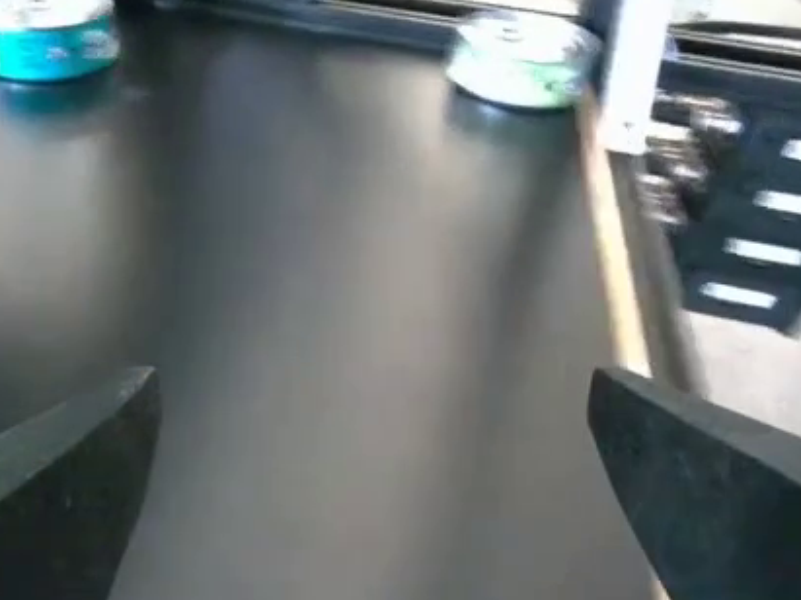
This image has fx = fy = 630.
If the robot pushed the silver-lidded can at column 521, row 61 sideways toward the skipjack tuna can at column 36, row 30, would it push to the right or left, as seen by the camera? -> Left.
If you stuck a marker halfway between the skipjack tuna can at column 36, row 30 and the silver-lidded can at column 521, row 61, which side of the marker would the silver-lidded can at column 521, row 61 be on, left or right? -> Right.
